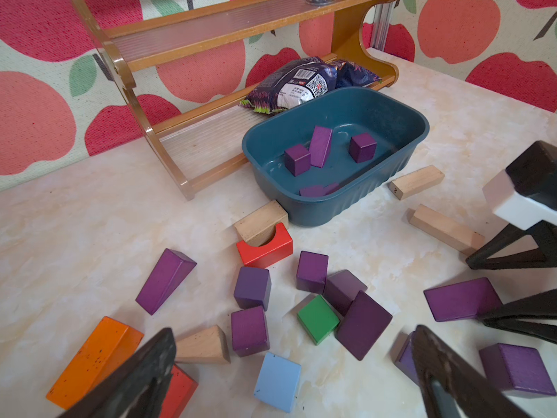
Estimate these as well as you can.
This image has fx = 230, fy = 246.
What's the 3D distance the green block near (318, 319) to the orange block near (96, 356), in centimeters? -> 18.9 centimeters
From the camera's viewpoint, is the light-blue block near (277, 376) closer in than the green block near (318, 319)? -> yes
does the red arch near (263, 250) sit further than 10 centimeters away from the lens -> yes
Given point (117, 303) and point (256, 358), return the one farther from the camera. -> point (117, 303)
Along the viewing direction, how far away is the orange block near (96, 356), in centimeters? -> 20.5 centimeters
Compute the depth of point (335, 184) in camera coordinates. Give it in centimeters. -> 32.3 centimeters
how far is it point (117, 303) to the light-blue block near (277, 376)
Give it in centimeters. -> 19.0 centimeters
